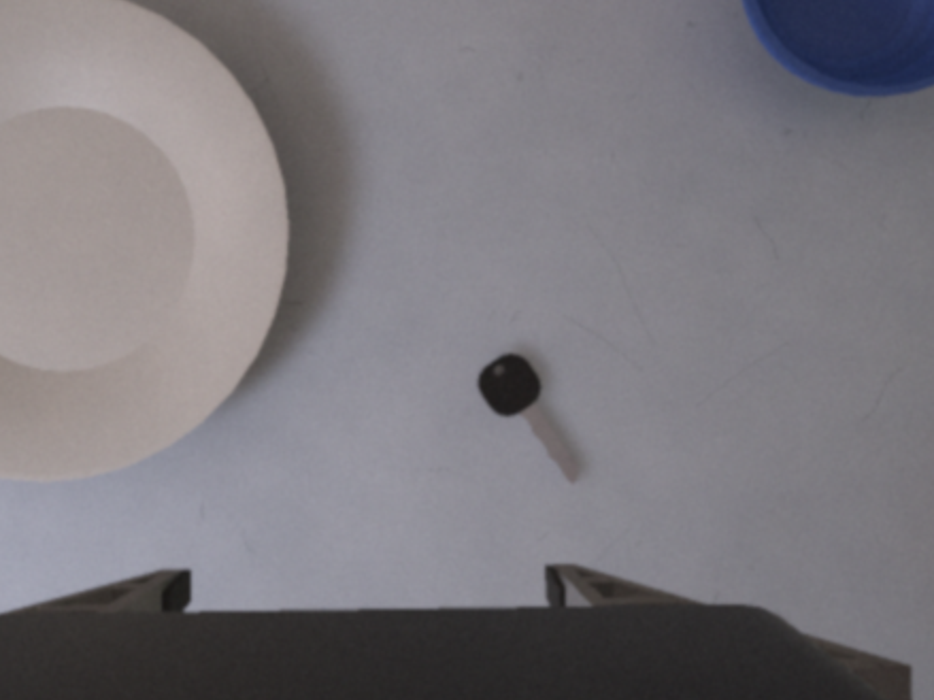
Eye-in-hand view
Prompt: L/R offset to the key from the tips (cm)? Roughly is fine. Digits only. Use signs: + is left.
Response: -5

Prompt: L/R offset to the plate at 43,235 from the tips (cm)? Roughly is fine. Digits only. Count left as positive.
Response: +13

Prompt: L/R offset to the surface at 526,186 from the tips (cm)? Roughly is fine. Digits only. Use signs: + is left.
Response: -5

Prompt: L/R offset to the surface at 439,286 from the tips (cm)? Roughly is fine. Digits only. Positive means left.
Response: -2

